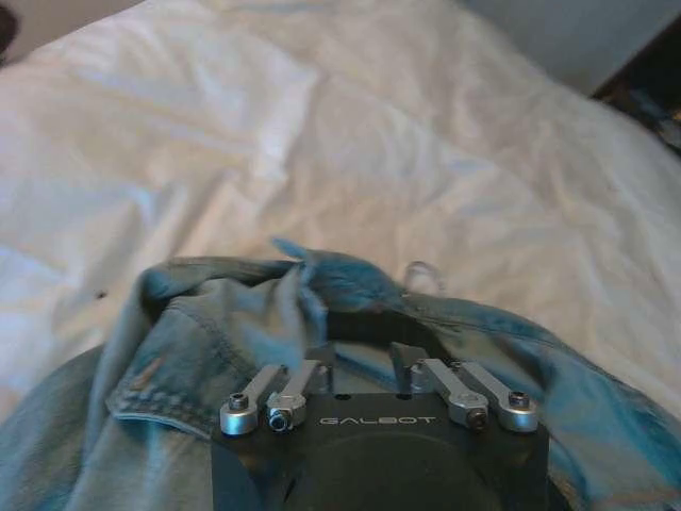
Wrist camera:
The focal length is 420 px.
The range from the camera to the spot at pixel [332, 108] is 608 mm.
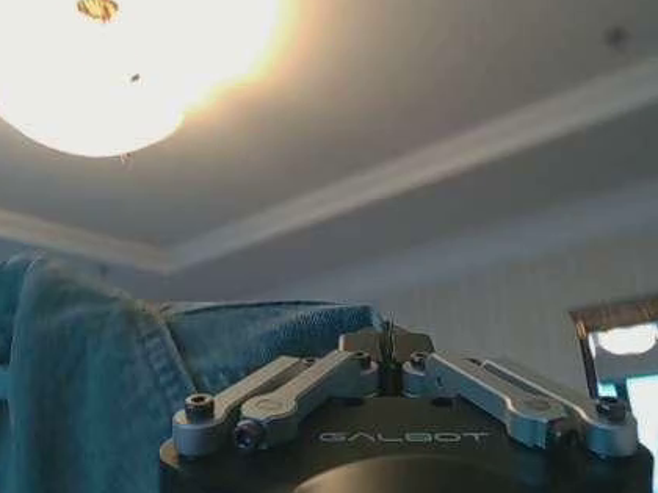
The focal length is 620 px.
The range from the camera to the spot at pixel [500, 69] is 2398 mm.
